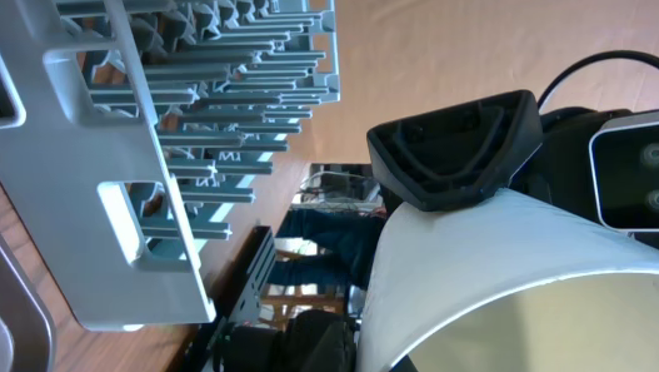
**What's the distance to pixel (379, 340) from the camera position? Measure in centimeters. Reply in plain English.**
Maybe 6.8 cm.

**Could you tell me how far apart pixel (474, 26) and pixel (465, 297) really are? Measure in centimeters. Reply in plain English.**
Roughly 78.1 cm.

**Distance of pixel (113, 21) from camera < 40 cm?**
Yes.

**Let me know the depth of pixel (474, 26). Measure in centimeters. Reply in plain English.**
About 73.3 cm from the camera.

**Give the depth of pixel (465, 297) relative to the camera. Measure in centimeters. Reply in plain English.**
The depth is 5.8 cm.

**Estimate the camera's range to pixel (56, 177). Measure in centimeters. Reply in plain English.**
About 23.2 cm.

**Next, the distance between pixel (113, 21) and pixel (478, 272). Measure in centimeters. Reply in plain English.**
Best guess: 19.0 cm.

